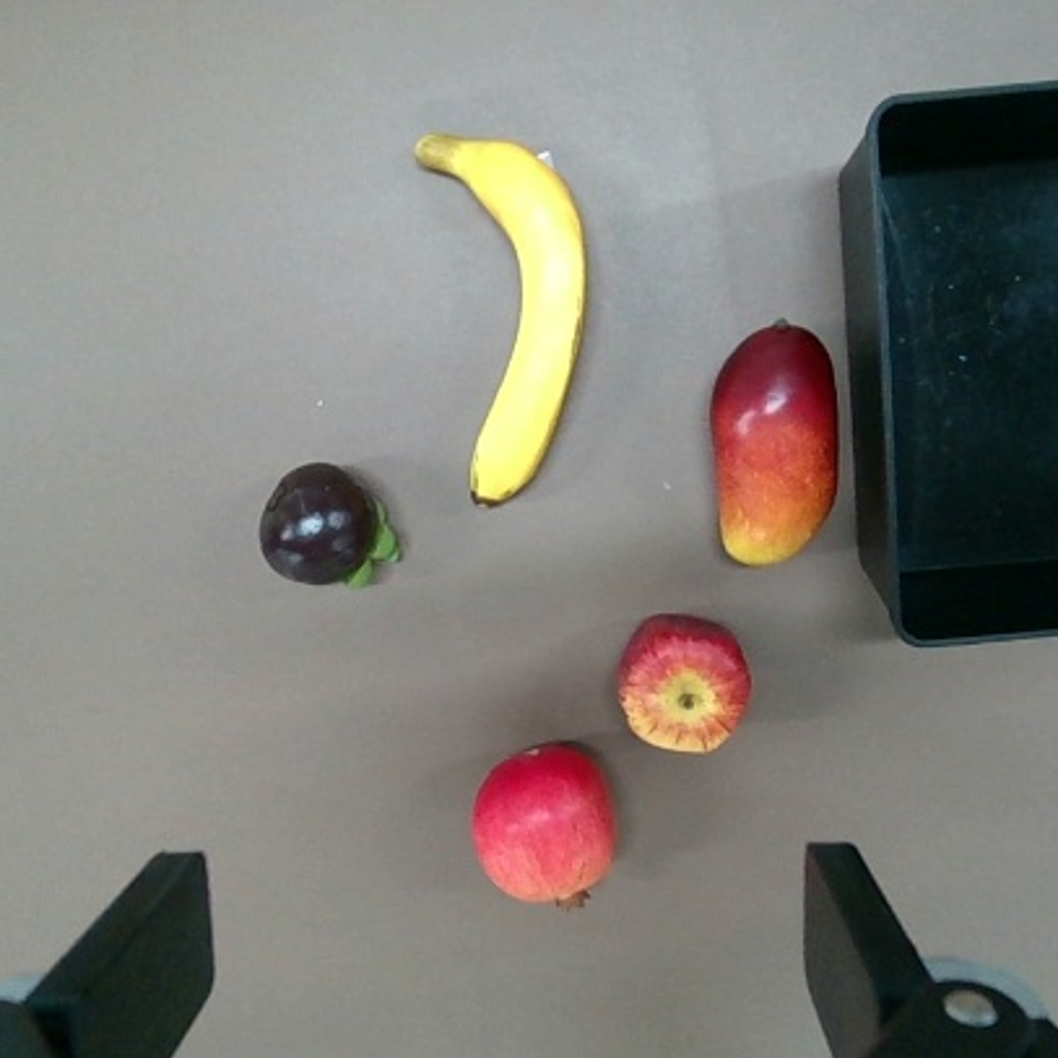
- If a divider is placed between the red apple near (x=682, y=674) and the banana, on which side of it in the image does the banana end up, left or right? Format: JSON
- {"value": "left"}
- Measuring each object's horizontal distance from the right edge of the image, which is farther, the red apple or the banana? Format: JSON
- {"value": "the banana"}
